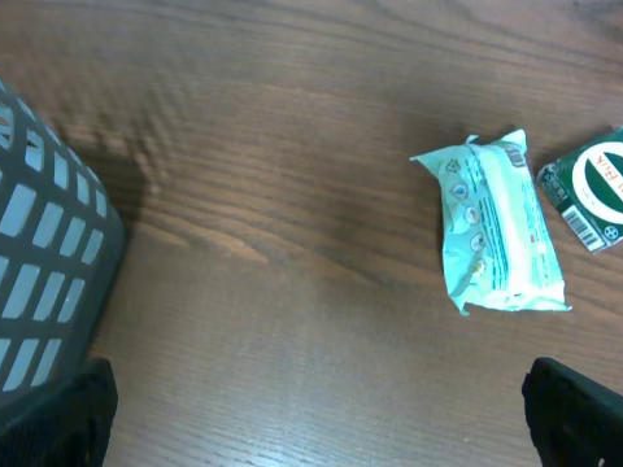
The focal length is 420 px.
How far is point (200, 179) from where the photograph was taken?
325 millimetres

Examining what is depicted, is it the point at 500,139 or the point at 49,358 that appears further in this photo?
the point at 500,139

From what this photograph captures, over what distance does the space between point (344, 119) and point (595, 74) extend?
0.194 m

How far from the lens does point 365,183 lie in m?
0.309

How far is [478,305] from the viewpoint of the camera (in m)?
0.276

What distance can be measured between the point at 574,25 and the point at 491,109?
0.340 feet

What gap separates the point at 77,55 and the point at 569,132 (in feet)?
1.347

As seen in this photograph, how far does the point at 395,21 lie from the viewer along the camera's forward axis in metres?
0.348

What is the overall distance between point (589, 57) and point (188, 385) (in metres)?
0.382

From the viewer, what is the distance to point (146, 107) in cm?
34.9

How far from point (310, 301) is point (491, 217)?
0.421ft

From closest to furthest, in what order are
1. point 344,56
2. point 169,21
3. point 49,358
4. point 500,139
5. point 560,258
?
point 49,358 < point 560,258 < point 500,139 < point 344,56 < point 169,21

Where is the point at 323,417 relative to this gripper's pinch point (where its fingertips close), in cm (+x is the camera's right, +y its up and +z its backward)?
(0.7, -8.3, -17.2)

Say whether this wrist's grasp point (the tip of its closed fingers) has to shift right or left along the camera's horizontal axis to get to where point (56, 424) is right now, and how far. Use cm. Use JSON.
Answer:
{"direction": "left", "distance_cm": 4.9}

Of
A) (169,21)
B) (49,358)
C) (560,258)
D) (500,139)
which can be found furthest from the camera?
(169,21)

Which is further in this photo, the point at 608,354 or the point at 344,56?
the point at 344,56

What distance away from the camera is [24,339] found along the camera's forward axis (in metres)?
0.214

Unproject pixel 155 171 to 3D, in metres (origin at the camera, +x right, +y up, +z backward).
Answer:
(-0.122, 0.048, -0.331)

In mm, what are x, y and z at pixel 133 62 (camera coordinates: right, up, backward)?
(-154, 147, -364)

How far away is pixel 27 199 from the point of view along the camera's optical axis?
19.5 cm

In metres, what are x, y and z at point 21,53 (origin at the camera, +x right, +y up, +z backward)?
(-0.261, 0.162, -0.380)

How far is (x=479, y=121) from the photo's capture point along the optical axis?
31.4 cm

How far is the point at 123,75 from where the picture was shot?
0.361m

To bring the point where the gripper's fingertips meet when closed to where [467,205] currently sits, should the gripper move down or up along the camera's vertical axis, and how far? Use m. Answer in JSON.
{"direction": "up", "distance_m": 0.052}

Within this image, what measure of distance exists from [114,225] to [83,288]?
0.160ft

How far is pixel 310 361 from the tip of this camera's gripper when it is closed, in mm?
189

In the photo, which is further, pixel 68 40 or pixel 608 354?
pixel 68 40
